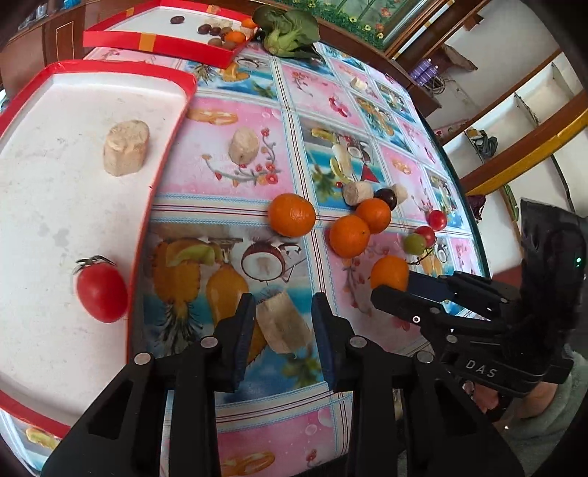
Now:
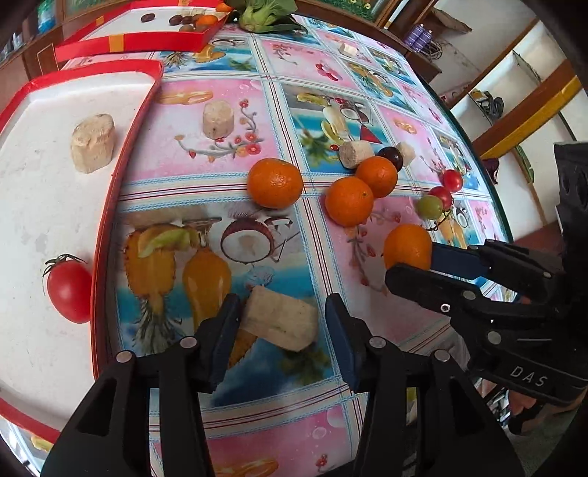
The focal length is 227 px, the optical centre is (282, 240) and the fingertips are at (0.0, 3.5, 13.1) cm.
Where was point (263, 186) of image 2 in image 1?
[285, 219]
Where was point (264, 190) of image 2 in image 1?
[285, 224]
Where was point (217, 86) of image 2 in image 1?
[242, 110]
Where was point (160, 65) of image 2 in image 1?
[194, 80]
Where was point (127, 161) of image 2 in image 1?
[161, 174]
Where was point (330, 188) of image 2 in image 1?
[335, 224]
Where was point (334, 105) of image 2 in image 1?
[343, 142]
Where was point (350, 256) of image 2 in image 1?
[344, 282]
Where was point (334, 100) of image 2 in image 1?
[343, 137]
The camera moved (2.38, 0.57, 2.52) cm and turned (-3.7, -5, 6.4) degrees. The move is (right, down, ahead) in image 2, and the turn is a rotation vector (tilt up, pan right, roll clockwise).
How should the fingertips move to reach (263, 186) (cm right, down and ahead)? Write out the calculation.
In image 1: (285, 219)
Lens distortion: small
Corrected for the turn = (285, 219) rotated by (3.7, 5, -6.4) degrees = (302, 203)
Shift in x = 302 − 263 = 39 px
Pixels from centre = 302 − 282 = 20 px
Depth = (focal length × move right − pixels from centre × move ahead) ÷ shift = (227 × 2.38 − 20 × 2.52) ÷ 39 = (540.26 − 50.4) ÷ 39 = 489.86 ÷ 39 = 12.6 cm
Right of the camera = (x − centre x) × depth ÷ focal length = (263 − 282) × 12.6 ÷ 227 = -1.1 cm
Down from the camera = (y − centre y) × depth ÷ focal length = (186 − 240) × 12.6 ÷ 227 = -3.0 cm
From the fingertips = (right, down, depth) − fingertips = (-1.1, -3.0, 12.6) − (0.0, 3.5, 13.1) = (-1.1, -6.5, -0.5) cm
Between the fingers? no
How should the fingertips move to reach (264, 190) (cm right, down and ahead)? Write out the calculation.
In image 1: (285, 224)
Lens distortion: small
Corrected for the turn = (285, 224) rotated by (3.7, 5, -6.4) degrees = (302, 208)
Shift in x = 302 − 264 = 38 px
Pixels from centre = 302 − 282 = 20 px
Depth = (focal length × move right − pixels from centre × move ahead) ÷ shift = (227 × 2.38 − 20 × 2.52) ÷ 38 = (540.26 − 50.4) ÷ 38 = 489.86 ÷ 38 = 12.9 cm
Right of the camera = (x − centre x) × depth ÷ focal length = (264 − 282) × 12.9 ÷ 227 = -1.0 cm
Down from the camera = (y − centre y) × depth ÷ focal length = (190 − 240) × 12.9 ÷ 227 = -2.8 cm
From the fingertips = (right, down, depth) − fingertips = (-1.0, -2.8, 12.9) − (0.0, 3.5, 13.1) = (-1.0, -6.3, -0.2) cm
Between the fingers? no
